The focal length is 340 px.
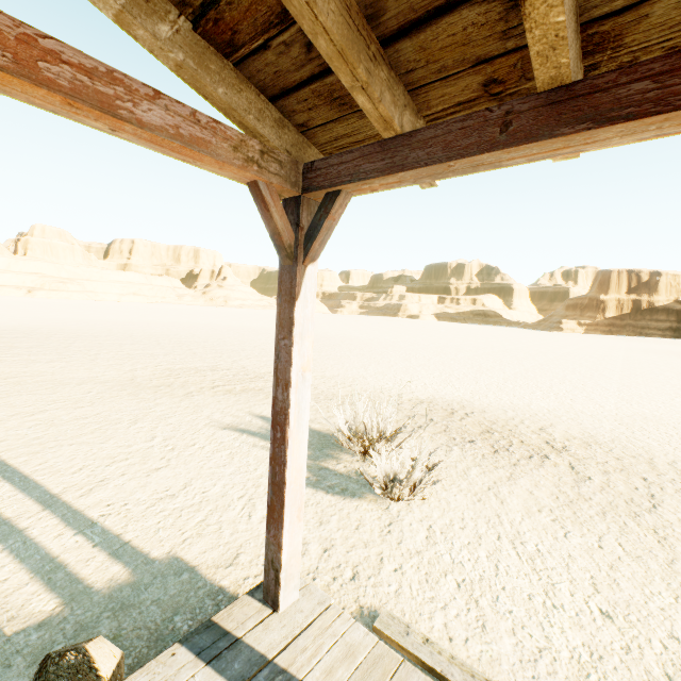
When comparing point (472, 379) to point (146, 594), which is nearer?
point (146, 594)

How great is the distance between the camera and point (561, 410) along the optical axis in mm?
9523

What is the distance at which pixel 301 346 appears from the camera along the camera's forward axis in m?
2.11

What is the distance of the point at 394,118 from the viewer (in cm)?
149

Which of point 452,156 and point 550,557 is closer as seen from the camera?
point 452,156

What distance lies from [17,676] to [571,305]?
95.3m

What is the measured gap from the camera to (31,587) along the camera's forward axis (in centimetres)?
276

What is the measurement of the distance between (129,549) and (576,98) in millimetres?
4485

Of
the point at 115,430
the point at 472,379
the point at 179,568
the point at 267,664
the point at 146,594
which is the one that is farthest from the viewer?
the point at 472,379

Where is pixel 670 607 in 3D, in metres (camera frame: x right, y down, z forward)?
(2.91, 2.35, 3.00)

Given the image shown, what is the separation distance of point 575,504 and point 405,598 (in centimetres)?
310

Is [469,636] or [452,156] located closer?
[452,156]

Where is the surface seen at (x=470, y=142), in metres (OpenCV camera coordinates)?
(0.52, -0.79, 1.36)

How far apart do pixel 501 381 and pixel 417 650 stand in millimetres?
12327

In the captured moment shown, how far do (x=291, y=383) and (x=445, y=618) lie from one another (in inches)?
93.3

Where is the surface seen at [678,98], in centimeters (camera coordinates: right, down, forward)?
(98, -70, 98)

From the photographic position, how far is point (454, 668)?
2.29 metres

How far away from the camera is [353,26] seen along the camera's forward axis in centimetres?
123

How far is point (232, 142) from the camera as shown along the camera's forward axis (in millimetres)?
1625

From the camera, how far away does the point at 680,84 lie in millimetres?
979

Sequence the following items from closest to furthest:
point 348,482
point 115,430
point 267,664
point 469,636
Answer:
point 267,664 < point 469,636 < point 348,482 < point 115,430

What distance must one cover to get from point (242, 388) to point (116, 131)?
8.61 metres

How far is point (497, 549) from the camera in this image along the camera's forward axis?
3594 mm
